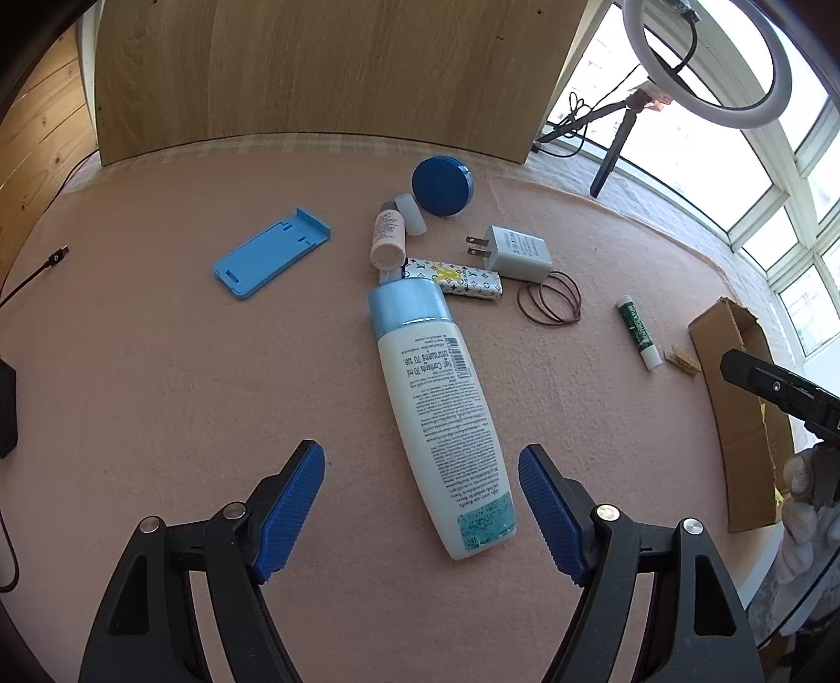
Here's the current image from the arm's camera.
If the blue plastic holder located at (266, 255) gets towed away from the middle of the image, which side goes last, right or left?
Answer: right
If the picture were flipped upside down, would the white lotion bottle located at (439, 404) be above the light-blue cap located at (412, 300)?
Answer: yes
If pixels are streamed from the bottom row upward, does the light-blue cap located at (412, 300) arrive after the white lotion bottle located at (439, 404)?
Answer: yes
